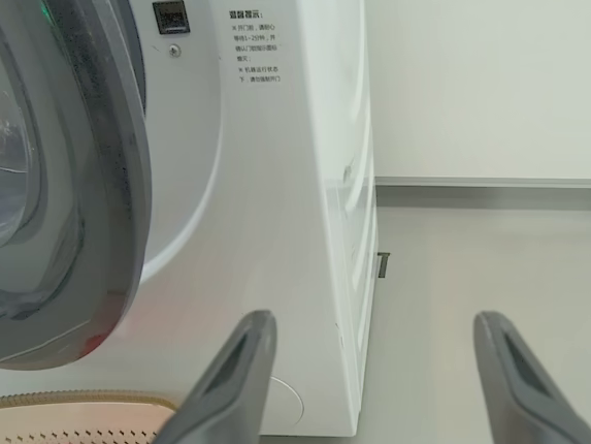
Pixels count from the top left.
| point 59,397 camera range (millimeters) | 502 |
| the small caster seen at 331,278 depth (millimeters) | Not visible |
